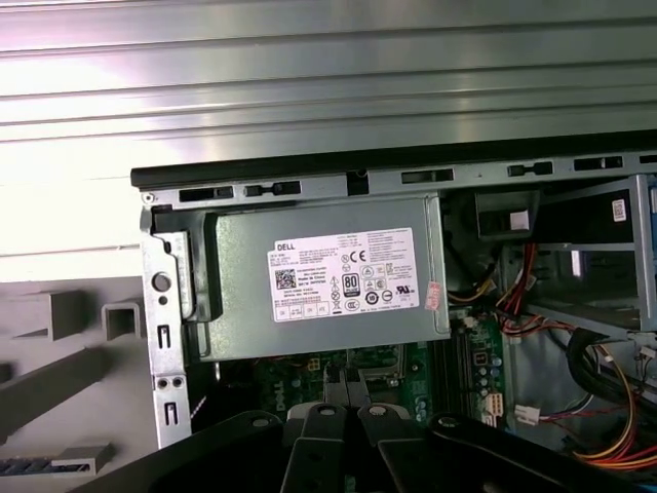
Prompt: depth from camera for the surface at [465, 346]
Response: 35.7 centimetres, roughly.

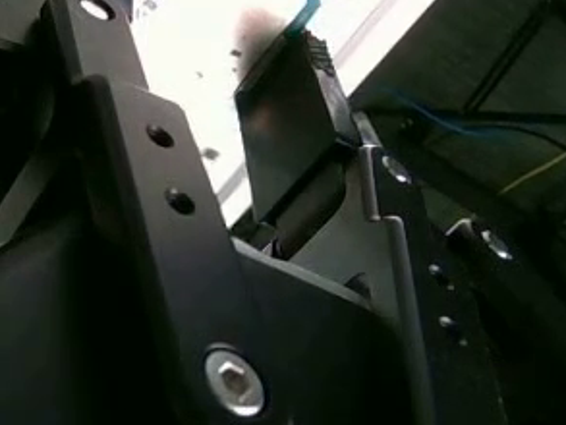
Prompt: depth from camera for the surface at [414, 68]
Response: 139.7 centimetres, roughly.

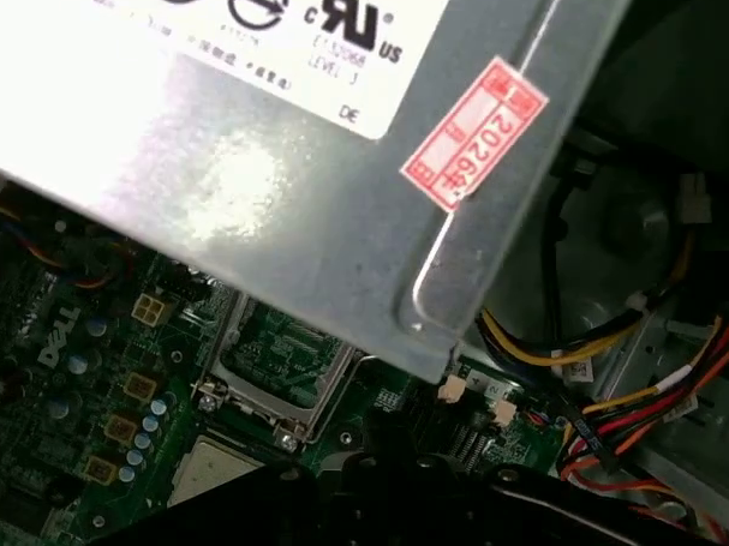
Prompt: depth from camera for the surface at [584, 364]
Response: 19.9 centimetres, roughly.

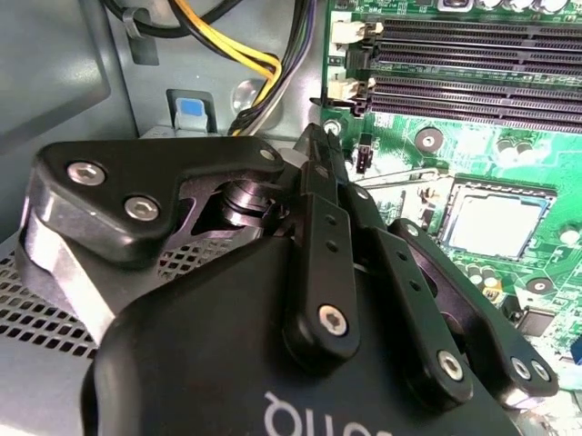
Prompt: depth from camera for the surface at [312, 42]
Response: 15.3 centimetres, roughly.

